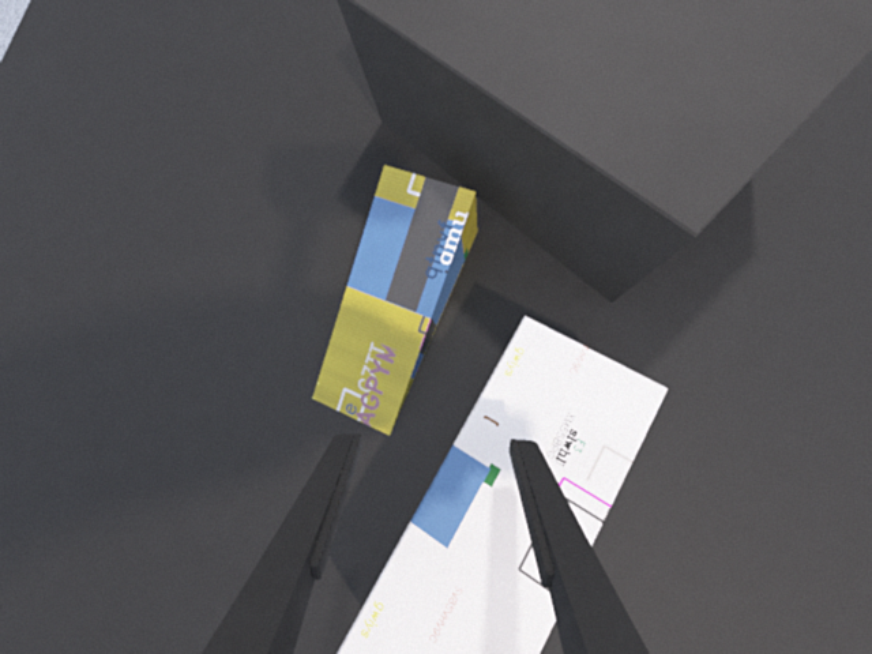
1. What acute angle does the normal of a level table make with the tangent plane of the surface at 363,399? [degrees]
73
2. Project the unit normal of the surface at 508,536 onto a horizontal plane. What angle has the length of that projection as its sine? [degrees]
0
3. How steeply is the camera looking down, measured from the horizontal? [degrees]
75
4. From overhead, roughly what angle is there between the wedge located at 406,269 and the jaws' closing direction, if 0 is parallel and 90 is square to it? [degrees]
68
